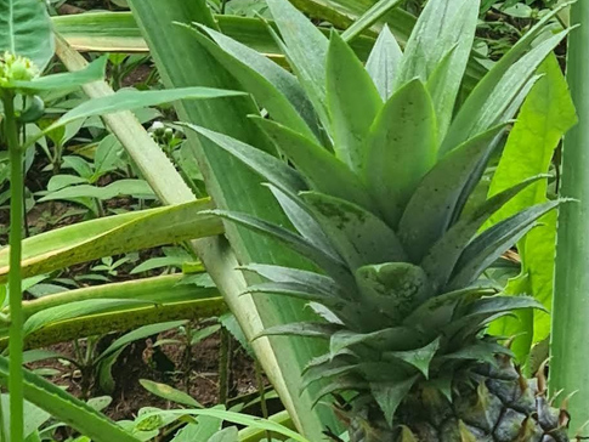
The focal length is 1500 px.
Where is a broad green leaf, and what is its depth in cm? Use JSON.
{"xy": [530, 163], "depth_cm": 67.7}
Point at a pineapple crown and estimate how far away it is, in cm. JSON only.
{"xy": [384, 190], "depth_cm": 57.3}
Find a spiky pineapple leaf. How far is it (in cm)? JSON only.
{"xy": [454, 60], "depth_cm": 58.3}
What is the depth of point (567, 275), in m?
0.625
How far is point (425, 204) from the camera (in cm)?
57.3
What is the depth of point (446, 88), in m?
0.577
